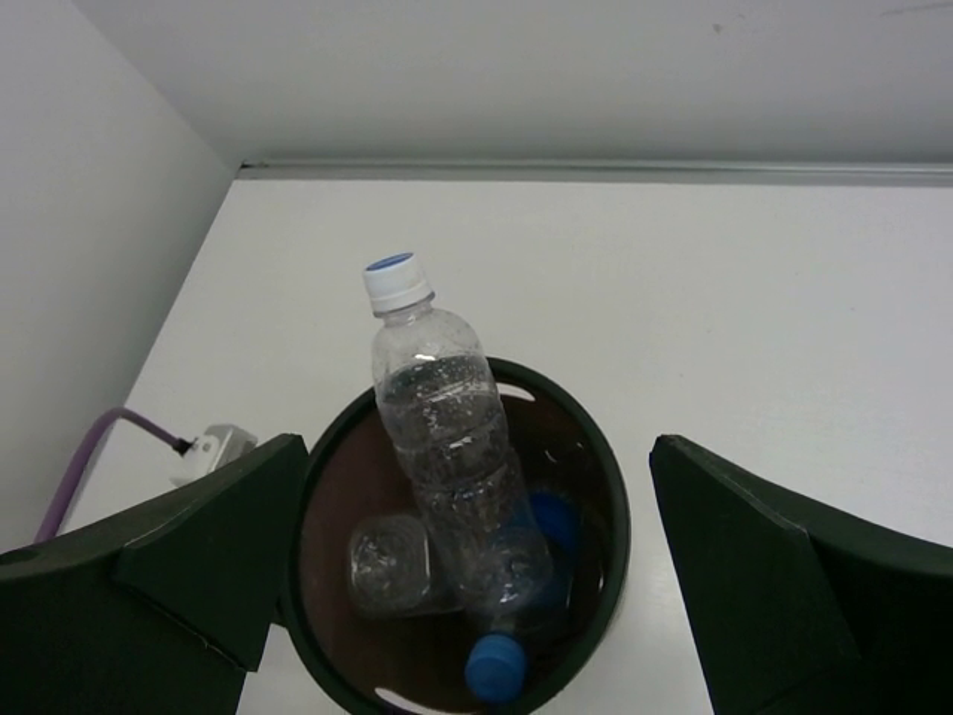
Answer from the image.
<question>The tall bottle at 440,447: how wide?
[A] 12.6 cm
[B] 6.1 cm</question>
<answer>[B]</answer>
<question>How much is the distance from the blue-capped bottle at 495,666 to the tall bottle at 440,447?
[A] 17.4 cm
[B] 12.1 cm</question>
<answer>[B]</answer>
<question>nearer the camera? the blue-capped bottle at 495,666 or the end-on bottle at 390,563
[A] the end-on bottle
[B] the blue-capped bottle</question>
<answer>[B]</answer>
